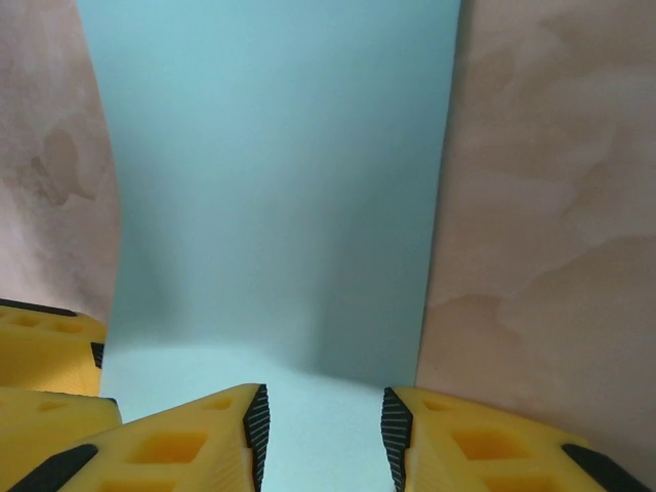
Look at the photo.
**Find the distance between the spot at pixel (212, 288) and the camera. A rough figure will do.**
0.12 metres.

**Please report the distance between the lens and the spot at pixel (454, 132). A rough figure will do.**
0.07 metres.

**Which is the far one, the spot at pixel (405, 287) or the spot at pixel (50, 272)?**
The spot at pixel (50, 272).

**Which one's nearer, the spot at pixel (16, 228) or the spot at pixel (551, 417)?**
The spot at pixel (551, 417).

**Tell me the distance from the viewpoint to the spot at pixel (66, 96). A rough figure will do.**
0.13 metres.

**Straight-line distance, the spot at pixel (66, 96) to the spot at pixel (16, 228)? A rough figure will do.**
0.09 metres.

